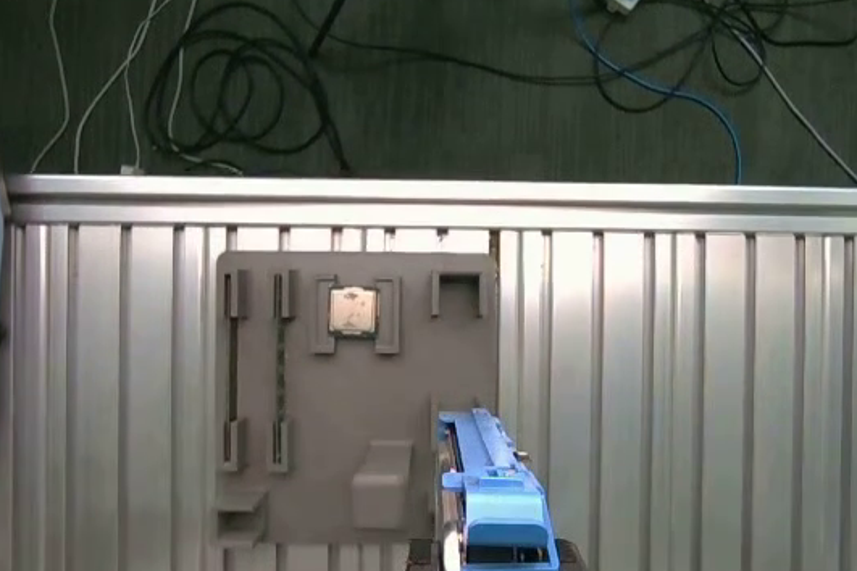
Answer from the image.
Is the width of the small square chip at (354,312) above 0.08 metres? True or false?
False

Compute the depth of the small square chip at (354,312) in camera coordinates. Tell me briefly.
Looks like 0.465 metres.

Quick one: depth of the flat grey fixture plate at (304,408)? Tell me briefly.
0.476 metres from the camera.

Given the disk at (497,545) and the ribbed metal table at (746,408), return the one farther from the camera. Tell me briefly.
The ribbed metal table is farther.

